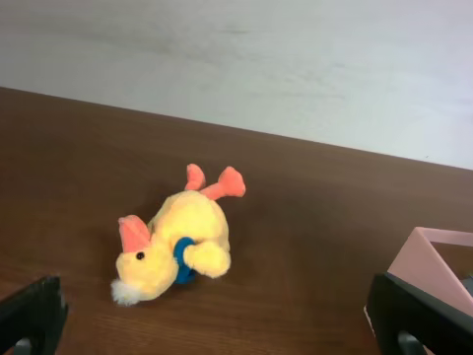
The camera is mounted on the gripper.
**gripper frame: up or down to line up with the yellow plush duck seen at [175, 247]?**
Down

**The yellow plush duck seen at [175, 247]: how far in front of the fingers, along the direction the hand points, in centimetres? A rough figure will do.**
15 cm

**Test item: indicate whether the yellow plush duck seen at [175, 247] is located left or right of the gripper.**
Left

